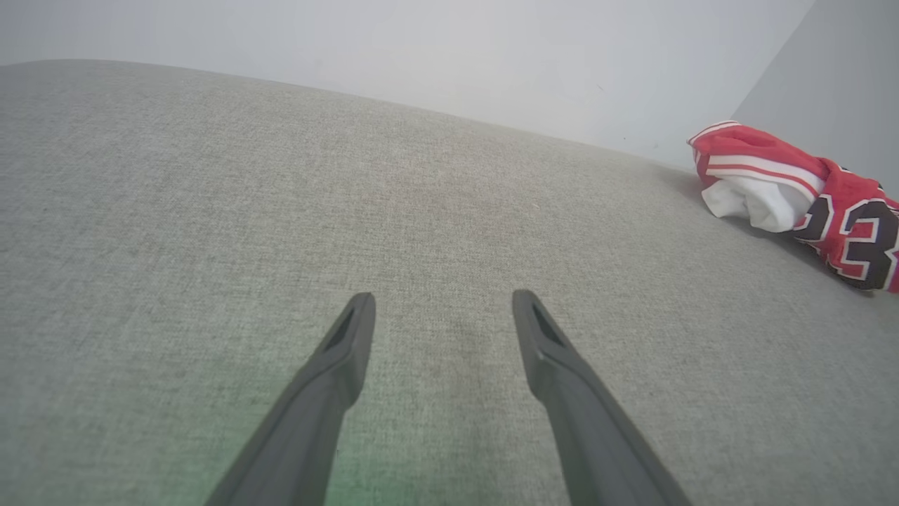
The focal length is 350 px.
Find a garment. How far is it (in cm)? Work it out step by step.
Location: (778, 187)
Edge pixels: (785, 232), (823, 158)
Span in pixels = sqrt((823 - 785)^2 + (232 - 158)^2) = 83 px
Real span: about 6.0 cm
Distance from the camera = focal length * real span / span in pixels = 350 * 6.0 / 83 = 25.3 cm
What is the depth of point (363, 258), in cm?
16.1
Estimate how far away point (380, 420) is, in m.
0.12
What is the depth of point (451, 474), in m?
0.11
